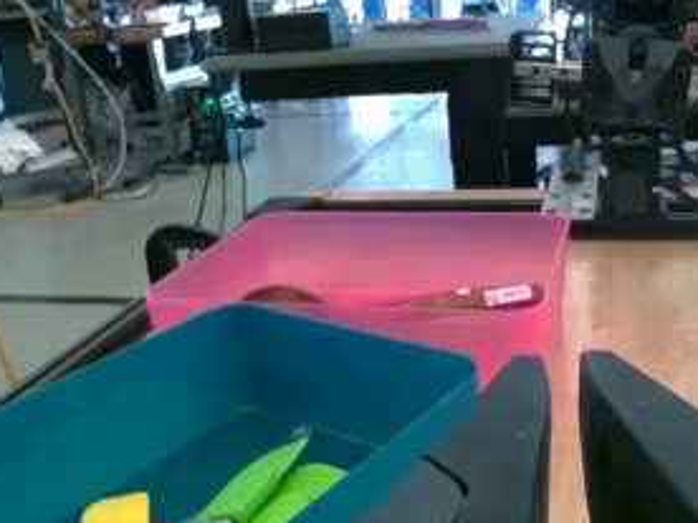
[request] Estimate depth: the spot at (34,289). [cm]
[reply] 331.4 cm
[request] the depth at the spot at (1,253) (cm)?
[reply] 377.1 cm
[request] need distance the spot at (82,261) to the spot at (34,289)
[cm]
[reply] 30.6 cm
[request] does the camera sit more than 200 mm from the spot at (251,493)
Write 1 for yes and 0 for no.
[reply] 1
